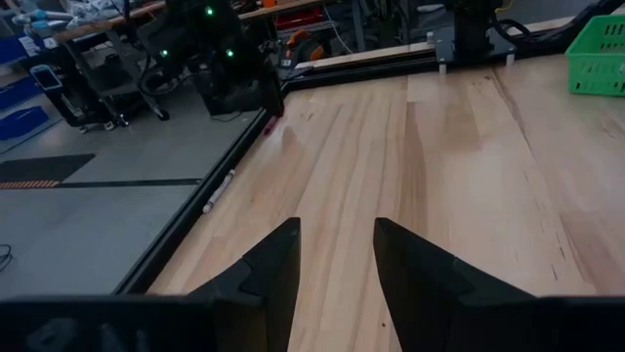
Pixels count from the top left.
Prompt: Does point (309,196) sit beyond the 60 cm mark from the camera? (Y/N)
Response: N.

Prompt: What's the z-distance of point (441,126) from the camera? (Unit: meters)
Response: 0.436

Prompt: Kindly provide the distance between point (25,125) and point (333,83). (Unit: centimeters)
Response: 508.5

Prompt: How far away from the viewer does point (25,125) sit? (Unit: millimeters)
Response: 4040

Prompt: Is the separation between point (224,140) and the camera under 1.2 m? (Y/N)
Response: N.

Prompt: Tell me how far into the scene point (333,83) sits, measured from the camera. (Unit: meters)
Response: 0.659

